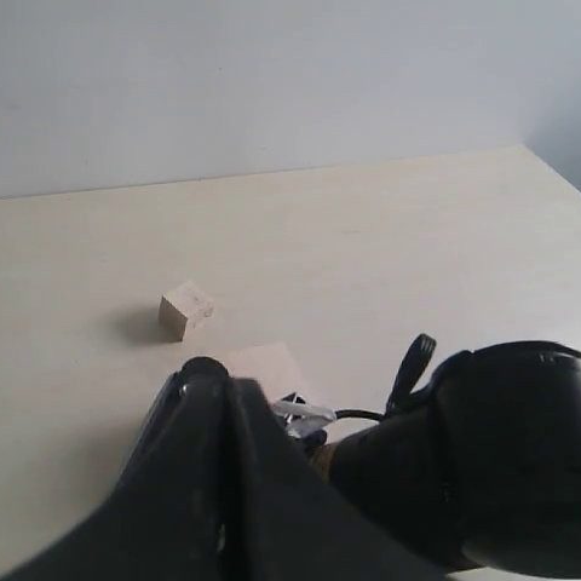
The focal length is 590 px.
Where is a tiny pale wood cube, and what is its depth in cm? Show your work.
Location: (185, 309)
Opposite edges: (165, 327), (202, 290)
Span in pixels = √((202 − 165)² + (327 − 290)²) = 52 px
True span ≈ 5.4 cm
Distance from the camera = focal length × true span / span in pixels = 590 × 5.4 / 52 = 61.3 cm
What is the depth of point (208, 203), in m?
0.787
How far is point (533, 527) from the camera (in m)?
0.221
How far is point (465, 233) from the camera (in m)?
0.851
